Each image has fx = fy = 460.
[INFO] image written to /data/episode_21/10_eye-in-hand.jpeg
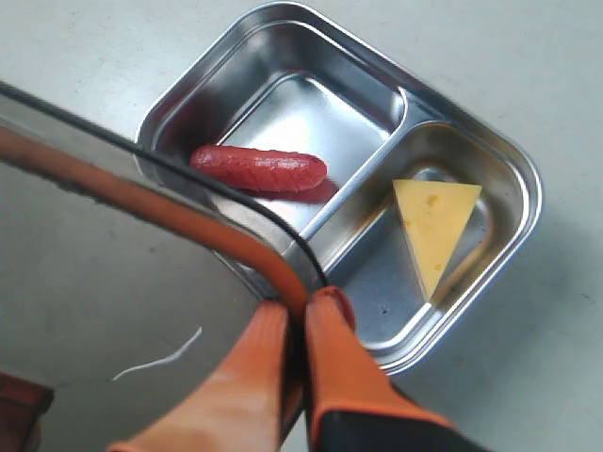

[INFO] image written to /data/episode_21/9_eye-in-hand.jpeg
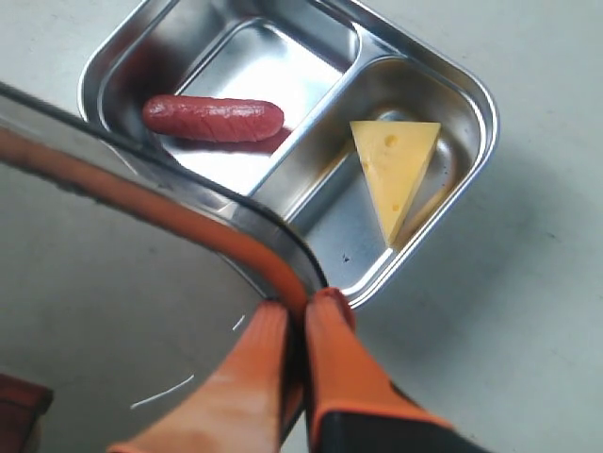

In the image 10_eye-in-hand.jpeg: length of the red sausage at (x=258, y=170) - 9.4 cm.
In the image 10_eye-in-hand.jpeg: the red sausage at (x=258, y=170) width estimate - 2.8 cm.
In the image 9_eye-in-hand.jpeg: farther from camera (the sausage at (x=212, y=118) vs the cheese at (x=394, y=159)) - The sausage.
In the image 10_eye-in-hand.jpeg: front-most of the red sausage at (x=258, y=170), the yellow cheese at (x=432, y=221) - The yellow cheese.
